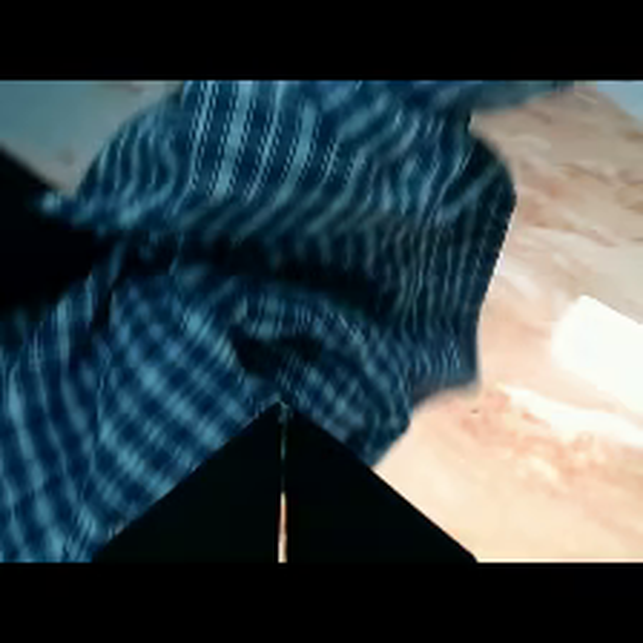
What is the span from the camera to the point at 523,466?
0.47 metres

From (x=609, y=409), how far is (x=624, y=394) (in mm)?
14

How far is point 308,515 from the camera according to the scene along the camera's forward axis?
0.11 metres

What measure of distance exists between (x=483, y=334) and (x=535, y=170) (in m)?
0.14

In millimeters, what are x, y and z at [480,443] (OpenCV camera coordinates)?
(150, 65, 488)

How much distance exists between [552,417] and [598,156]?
21.7 cm

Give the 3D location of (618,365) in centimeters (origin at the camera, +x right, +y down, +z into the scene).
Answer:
(24.4, 0.7, 47.5)

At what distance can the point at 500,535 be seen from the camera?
0.47m

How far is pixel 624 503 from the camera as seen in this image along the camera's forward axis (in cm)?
44.8

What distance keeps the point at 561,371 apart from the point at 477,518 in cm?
12.4

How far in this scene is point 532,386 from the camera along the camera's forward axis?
48.8 cm

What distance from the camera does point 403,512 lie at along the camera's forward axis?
0.347ft

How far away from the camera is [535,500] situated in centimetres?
46.5

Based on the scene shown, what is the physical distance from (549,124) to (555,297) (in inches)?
6.01

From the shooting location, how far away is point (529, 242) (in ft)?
1.71

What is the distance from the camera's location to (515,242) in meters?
0.53

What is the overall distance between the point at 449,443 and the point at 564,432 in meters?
0.08

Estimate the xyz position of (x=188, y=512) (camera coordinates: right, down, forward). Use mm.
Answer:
(-15, 25, 105)
